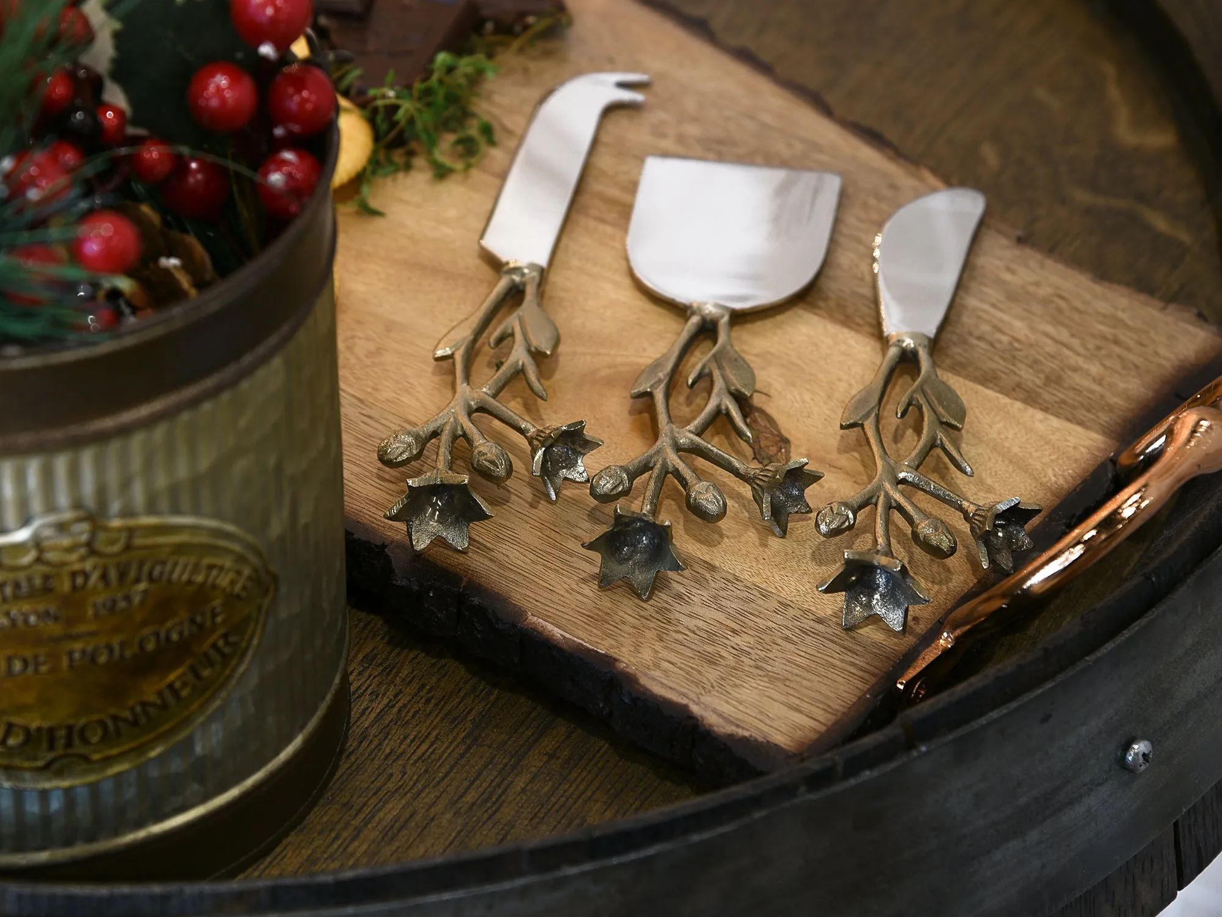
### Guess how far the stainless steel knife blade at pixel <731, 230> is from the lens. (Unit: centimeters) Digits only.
79.2

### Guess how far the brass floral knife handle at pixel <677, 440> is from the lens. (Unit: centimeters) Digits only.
72.5

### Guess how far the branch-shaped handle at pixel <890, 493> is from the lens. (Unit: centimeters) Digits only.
71.8

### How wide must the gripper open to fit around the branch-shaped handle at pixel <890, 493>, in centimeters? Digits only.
6.2

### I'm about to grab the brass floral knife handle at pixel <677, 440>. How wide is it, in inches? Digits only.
2.4

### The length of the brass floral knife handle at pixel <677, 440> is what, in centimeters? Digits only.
8.6

